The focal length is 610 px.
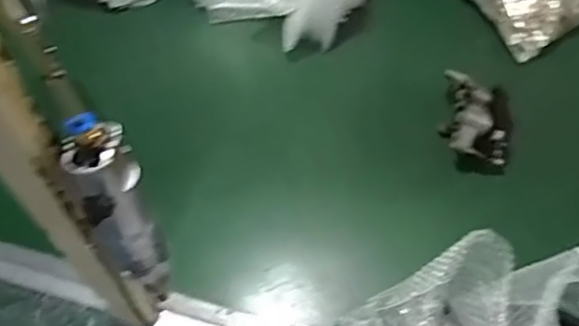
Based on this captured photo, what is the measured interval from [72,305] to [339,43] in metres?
0.449

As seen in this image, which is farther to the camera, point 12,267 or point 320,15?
point 320,15

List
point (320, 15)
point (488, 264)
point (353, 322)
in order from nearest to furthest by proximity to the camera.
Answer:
point (488, 264)
point (353, 322)
point (320, 15)

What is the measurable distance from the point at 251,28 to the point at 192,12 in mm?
87

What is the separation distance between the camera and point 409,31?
0.780 meters

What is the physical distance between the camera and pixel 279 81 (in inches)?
30.78

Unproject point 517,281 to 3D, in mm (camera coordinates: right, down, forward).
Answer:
(181, 94, 479)

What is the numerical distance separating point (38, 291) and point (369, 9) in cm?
52.8

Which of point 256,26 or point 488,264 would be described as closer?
point 488,264

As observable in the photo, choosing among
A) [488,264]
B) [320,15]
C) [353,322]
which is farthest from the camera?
[320,15]

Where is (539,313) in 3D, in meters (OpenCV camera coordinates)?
(0.194, 0.117, 0.469)

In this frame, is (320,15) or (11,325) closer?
(11,325)

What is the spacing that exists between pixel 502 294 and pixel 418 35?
39.5cm

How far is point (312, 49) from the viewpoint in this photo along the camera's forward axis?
789 mm

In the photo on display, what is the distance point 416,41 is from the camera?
2.531ft

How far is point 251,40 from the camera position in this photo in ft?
2.600

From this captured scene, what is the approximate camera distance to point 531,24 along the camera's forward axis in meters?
0.744

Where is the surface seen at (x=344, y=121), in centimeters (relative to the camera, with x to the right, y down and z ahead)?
(6.9, -5.3, 77.3)

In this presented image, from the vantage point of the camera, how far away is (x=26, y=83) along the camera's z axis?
333 mm

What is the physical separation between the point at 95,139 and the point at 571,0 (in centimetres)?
63.4

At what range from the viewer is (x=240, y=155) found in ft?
2.523

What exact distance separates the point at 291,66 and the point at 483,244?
1.250 ft

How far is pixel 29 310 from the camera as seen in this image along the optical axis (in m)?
0.604
